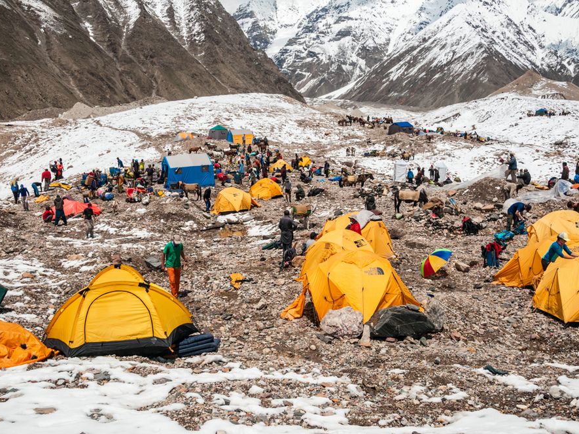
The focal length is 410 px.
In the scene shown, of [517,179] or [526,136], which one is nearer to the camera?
[517,179]

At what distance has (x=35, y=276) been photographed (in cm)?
1302

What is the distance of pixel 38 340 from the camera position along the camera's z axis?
783 centimetres

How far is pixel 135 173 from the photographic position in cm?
2845

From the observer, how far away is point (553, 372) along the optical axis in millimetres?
7415

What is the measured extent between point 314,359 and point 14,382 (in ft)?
16.9

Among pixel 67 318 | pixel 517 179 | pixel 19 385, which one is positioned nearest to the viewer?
pixel 19 385

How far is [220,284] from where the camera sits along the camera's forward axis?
12408 mm

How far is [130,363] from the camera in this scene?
7.54 metres

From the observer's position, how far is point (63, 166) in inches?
1371

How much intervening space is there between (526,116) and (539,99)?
14327mm

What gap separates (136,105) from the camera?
66.3 meters

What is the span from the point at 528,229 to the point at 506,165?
10326mm

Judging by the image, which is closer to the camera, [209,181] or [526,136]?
[209,181]

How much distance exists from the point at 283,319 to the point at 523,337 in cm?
538

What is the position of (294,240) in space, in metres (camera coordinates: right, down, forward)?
(0.21, 0.95, 16.70)

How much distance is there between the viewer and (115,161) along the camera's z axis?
34.6m

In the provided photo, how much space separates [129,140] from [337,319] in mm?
37166

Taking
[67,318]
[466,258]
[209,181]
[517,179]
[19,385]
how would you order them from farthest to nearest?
[209,181]
[517,179]
[466,258]
[67,318]
[19,385]

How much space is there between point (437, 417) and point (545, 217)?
11.1 meters

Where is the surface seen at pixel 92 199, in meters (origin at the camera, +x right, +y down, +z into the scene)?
(-11.91, -1.09, 24.41)

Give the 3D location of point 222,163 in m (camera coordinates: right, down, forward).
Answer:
(-5.57, -4.49, 33.85)

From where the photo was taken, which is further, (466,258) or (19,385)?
(466,258)
